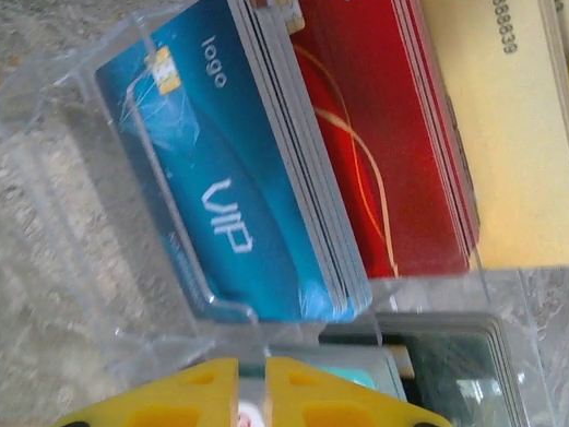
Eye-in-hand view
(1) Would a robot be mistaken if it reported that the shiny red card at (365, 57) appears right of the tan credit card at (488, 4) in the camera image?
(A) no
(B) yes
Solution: (B) yes
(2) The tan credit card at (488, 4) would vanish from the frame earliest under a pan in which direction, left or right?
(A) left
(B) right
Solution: (A) left
